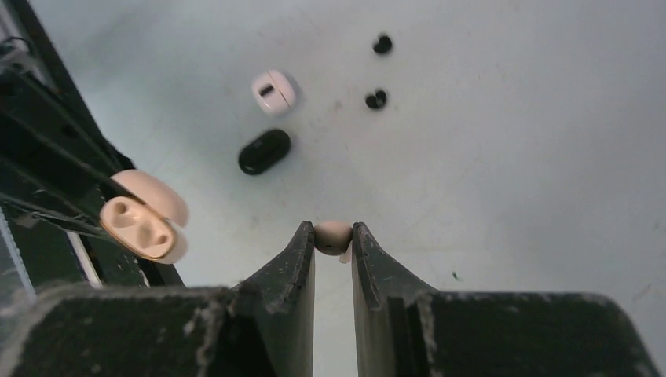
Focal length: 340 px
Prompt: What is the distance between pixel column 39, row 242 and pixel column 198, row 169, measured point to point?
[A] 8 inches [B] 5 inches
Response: [A]

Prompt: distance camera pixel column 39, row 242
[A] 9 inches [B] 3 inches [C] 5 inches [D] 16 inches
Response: [D]

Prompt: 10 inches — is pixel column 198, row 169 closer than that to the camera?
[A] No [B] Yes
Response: [A]

